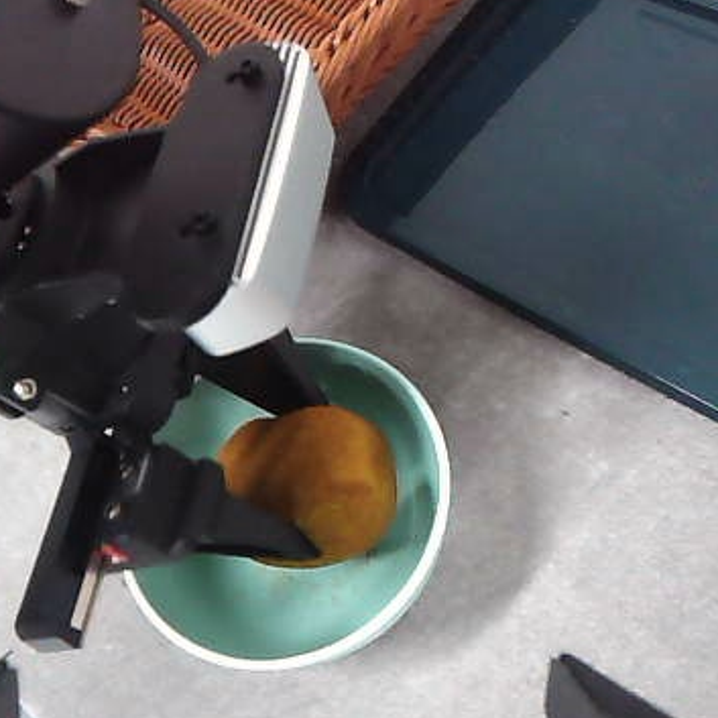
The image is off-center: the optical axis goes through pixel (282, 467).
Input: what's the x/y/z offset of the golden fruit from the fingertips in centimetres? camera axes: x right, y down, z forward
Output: [0.8, -2.4, 16.7]
